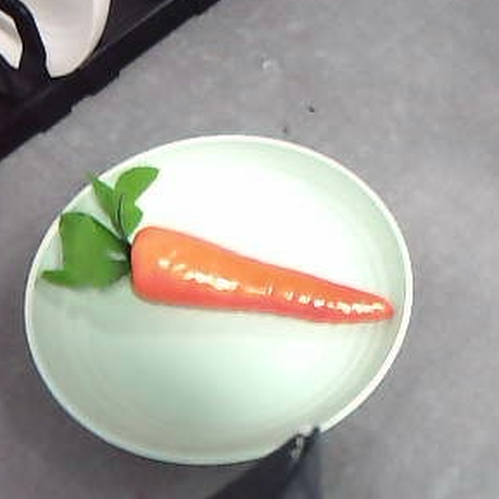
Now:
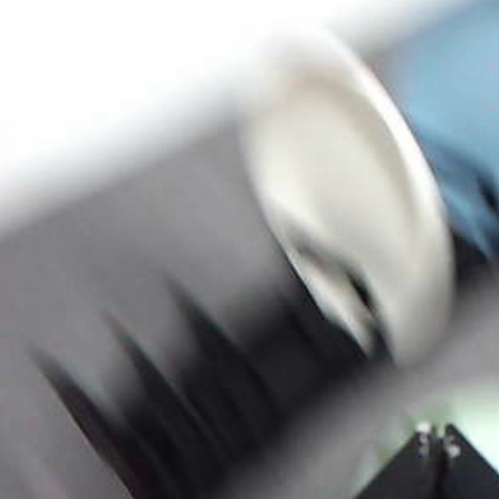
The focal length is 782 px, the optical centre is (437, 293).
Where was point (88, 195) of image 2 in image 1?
out of view
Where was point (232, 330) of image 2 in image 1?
out of view
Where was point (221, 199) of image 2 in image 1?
out of view
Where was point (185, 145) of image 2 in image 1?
out of view
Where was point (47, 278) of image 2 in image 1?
out of view
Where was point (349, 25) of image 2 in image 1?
out of view
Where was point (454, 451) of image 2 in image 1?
on the gripper
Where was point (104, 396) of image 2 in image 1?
out of view
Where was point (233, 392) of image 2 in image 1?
out of view
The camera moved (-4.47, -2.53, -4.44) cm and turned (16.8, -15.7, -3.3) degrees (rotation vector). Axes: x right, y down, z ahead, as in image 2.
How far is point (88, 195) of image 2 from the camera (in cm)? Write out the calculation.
In image 1: out of view, so can't triangulate
Estimated depth ≈ 77.3 cm
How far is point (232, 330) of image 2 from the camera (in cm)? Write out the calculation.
In image 1: out of view, so can't triangulate
Estimated depth ≈ 62.6 cm
